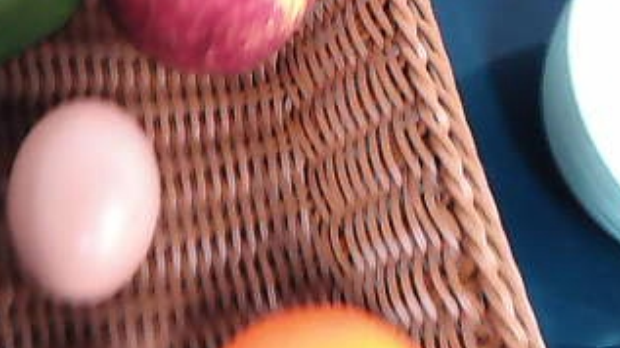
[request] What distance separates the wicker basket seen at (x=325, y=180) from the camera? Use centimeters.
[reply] Somewhere near 30.4 centimeters.
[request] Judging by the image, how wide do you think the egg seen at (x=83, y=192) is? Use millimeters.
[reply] 43 millimeters wide.
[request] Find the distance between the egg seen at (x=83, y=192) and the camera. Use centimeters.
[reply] About 25.1 centimeters from the camera.
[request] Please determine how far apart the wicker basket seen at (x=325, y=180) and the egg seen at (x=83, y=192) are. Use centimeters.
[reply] Looks like 9.0 centimeters.
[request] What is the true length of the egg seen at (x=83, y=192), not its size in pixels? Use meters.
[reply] Roughly 0.061 meters at its longest.
